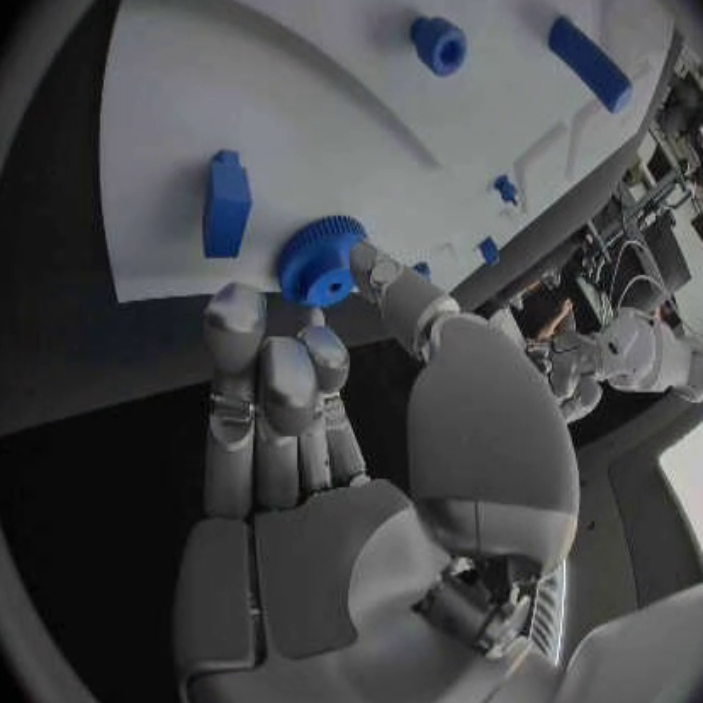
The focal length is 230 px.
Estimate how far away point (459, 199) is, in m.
0.15
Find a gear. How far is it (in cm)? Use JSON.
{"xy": [321, 260], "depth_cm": 11.9}
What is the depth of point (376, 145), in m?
0.09
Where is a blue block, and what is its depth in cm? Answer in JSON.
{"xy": [226, 202], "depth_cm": 5.4}
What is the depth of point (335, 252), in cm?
12.0
